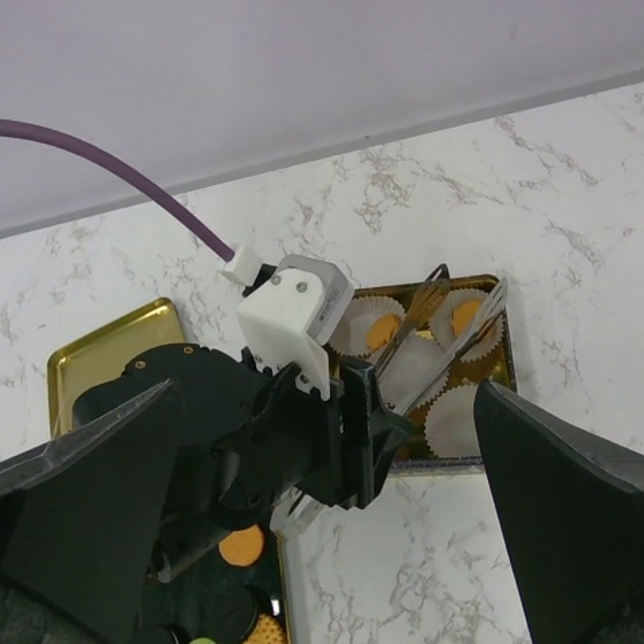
Operator: Coming at the orange cookie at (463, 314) from the side opposite the gripper: is that from the right or left in the image?
[A] right
[B] left
Robot: A
Operator: Would the NumPy slice img[:, img.shape[1] // 2:] include the orange cookie?
[A] yes
[B] no
Robot: A
